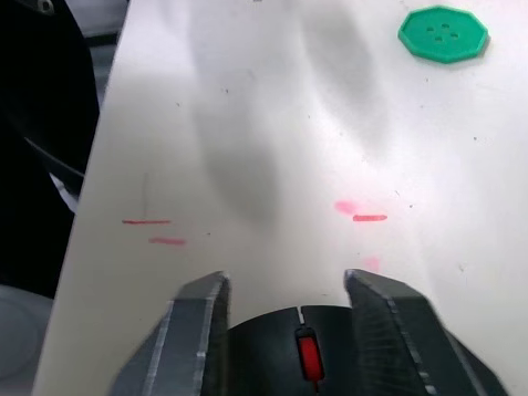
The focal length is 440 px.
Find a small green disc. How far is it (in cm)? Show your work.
Pixel: (443, 34)
Edge pixels: (402, 25), (484, 44)
Size in pixels = √((484 − 402)² + (44 − 25)²) = 84 px
Physical size ≈ 4.5 cm
Distance = focal length × physical size ÷ size in pixels = 440 × 4.5 ÷ 84 = 23.6 cm
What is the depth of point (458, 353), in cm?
6.6
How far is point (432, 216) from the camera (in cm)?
18.2
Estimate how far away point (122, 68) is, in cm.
24.9
